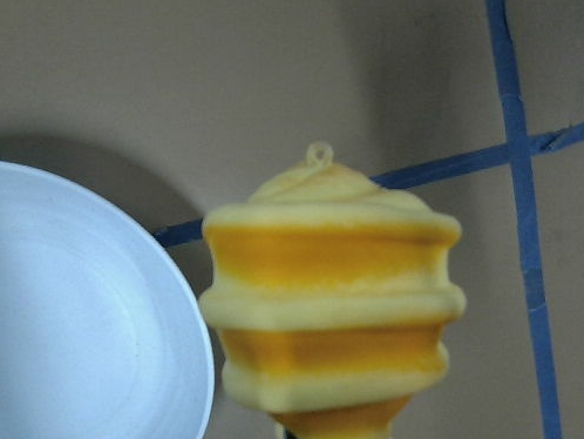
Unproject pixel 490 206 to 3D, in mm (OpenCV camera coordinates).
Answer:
(98, -7, 271)

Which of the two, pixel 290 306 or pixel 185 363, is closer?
pixel 290 306

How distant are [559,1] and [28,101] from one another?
24.5cm

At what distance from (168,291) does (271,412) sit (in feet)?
0.492

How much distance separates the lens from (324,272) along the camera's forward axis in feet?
0.387

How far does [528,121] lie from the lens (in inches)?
10.28

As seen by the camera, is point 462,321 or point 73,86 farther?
point 462,321

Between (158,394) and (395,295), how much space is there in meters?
0.203

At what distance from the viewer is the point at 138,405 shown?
0.286 metres

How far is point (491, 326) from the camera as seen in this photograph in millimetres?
287

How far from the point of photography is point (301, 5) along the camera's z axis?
245 millimetres

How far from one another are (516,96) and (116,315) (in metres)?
0.223

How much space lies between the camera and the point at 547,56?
0.254 meters

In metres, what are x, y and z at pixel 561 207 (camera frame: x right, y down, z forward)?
(0.133, -0.006, 0.272)

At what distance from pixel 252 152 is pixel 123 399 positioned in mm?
150

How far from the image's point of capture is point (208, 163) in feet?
0.857

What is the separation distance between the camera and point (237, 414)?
0.977ft

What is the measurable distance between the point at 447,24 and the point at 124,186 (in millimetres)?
167

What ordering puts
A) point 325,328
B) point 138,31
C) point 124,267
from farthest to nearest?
point 124,267 → point 138,31 → point 325,328

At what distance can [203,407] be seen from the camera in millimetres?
267

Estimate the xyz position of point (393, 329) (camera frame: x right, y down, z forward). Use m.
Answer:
(0.023, 0.024, 0.121)

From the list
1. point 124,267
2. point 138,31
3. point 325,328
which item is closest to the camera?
point 325,328

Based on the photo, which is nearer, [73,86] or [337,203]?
[337,203]
